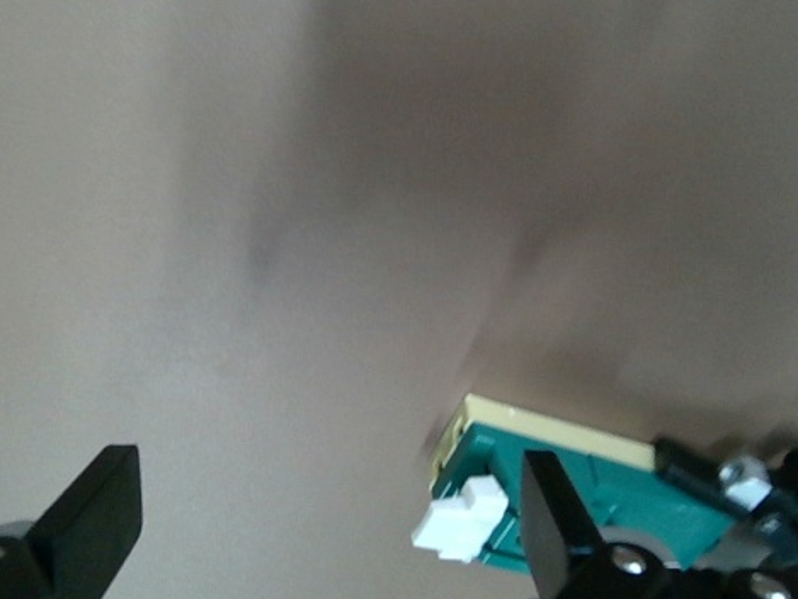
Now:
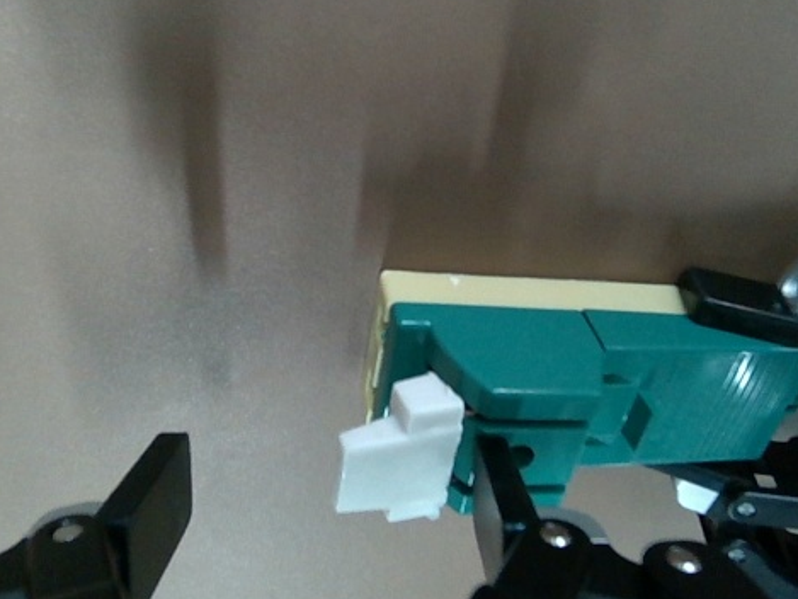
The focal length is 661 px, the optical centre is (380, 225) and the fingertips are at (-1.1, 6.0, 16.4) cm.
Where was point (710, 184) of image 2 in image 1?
[692, 391]
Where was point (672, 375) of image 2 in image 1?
[635, 510]
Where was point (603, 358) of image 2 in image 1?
[594, 489]
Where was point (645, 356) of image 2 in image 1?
[621, 494]
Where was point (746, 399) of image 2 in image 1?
[678, 536]
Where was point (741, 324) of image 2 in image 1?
[688, 487]
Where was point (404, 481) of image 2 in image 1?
[458, 538]
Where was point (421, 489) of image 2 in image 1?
[466, 544]
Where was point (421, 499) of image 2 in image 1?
[463, 550]
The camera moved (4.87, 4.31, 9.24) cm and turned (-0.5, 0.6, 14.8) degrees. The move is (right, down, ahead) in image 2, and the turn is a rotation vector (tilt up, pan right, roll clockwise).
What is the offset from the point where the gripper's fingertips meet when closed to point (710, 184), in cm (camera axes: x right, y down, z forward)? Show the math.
In image 1: (692, 391)
Lens distortion: small
With the camera's turn undone = (692, 391) rotated by (0.5, -0.6, -14.8) degrees = (714, 300)
Parallax in y = 300 - 184 = 116 px
Pixels from centre = 300 - 225 = 75 px
Depth = (focal length · move down - pixels from centre · move ahead) / parallax = (661 · 4.31 - 75 · 9.24) / 116 = (2848.91 - 693) / 116 = 2155.91 / 116 = 18.6 cm
Right of the camera = (x - centre x) · depth / focal length = (710 - 380) · 18.6 / 661 = 9.3 cm
Down from the camera = (y - centre y) · depth / focal length = (184 - 225) · 18.6 / 661 = -1.2 cm
From the fingertips = (right, down, depth) - fingertips = (9.3, -1.2, 18.6) - (-1.1, 6.0, 16.4) = (10.4, -7.2, 2.2) cm
Between the fingers? no
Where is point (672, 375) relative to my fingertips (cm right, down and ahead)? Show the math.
In image 1: (635, 510)
Lens distortion: small
With the camera's turn undone = (635, 510) rotated by (0.5, -0.6, -14.8) degrees = (689, 429)
Parallax in y = 429 - 375 = 54 px
Pixels from centre = 429 - 225 = 204 px
Depth = (focal length · move down - pixels from centre · move ahead) / parallax = (661 · 4.31 - 204 · 9.24) / 54 = (2848.91 - 1884.96) / 54 = 963.95 / 54 = 17.9 cm
Right of the camera = (x - centre x) · depth / focal length = (672 - 380) · 17.9 / 661 = 7.9 cm
Down from the camera = (y - centre y) · depth / focal length = (375 - 225) · 17.9 / 661 = 4.1 cm
From the fingertips = (right, down, depth) - fingertips = (7.9, 4.1, 17.9) - (-1.1, 6.0, 16.4) = (9.0, -1.9, 1.5) cm
Between the fingers? no
